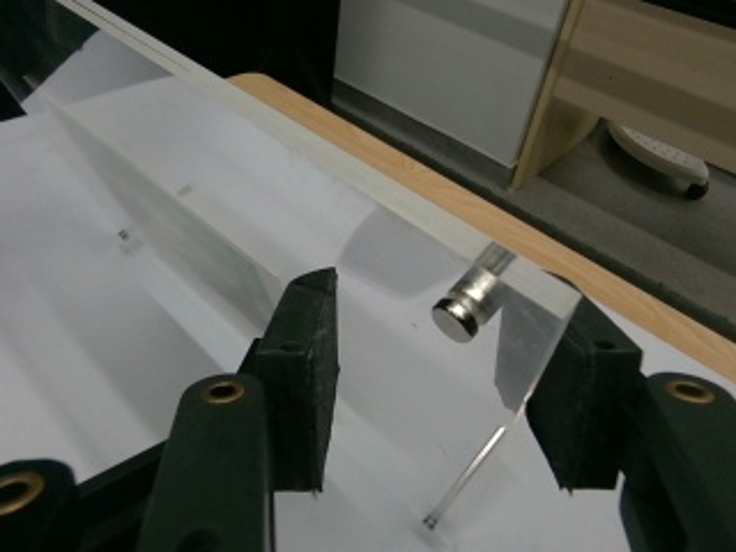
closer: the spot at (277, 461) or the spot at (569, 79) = spot at (277, 461)
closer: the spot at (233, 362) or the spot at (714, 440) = spot at (714, 440)
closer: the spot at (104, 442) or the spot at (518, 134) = spot at (104, 442)
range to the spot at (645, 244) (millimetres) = 1441
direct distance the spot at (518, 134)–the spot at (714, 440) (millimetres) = 1535
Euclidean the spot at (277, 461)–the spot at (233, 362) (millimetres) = 261
